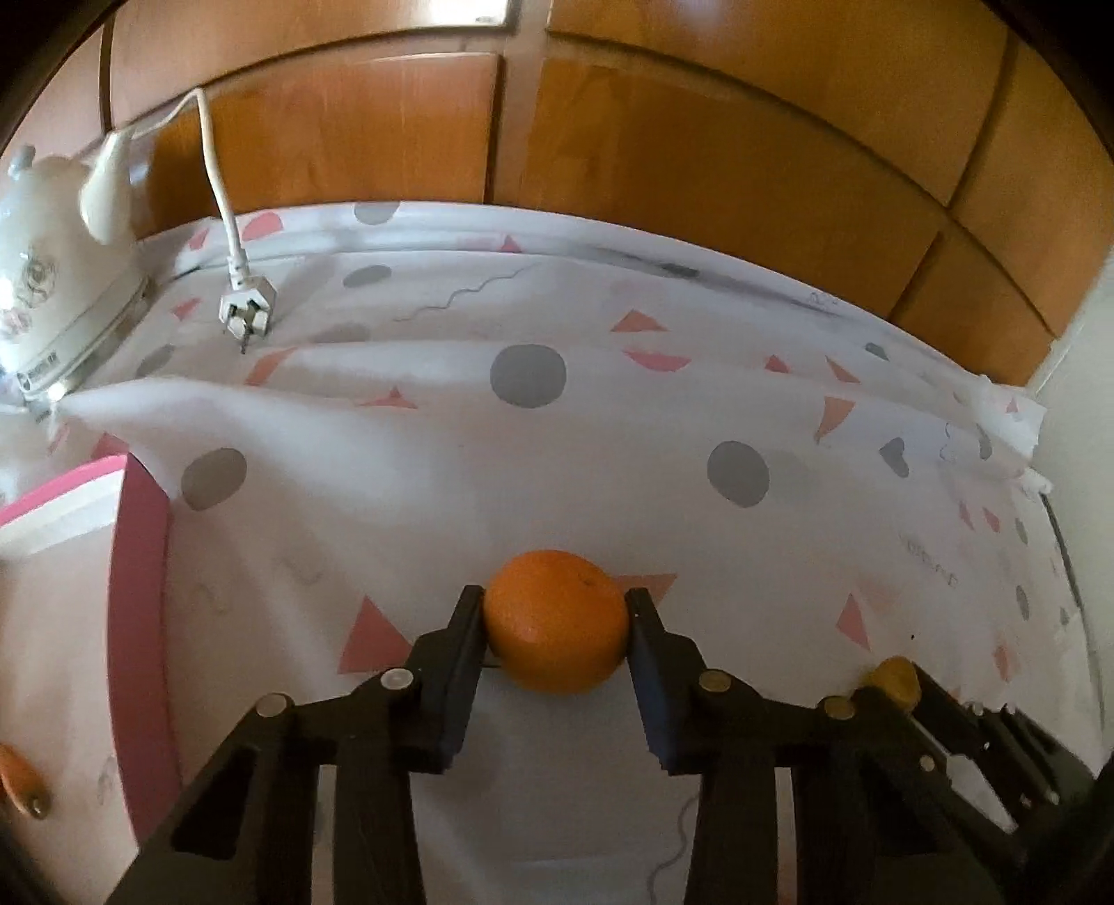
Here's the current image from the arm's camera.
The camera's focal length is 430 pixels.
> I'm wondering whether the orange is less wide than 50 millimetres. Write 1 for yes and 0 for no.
1
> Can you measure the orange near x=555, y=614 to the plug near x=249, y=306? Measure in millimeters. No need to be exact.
211 millimetres
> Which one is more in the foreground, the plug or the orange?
the orange
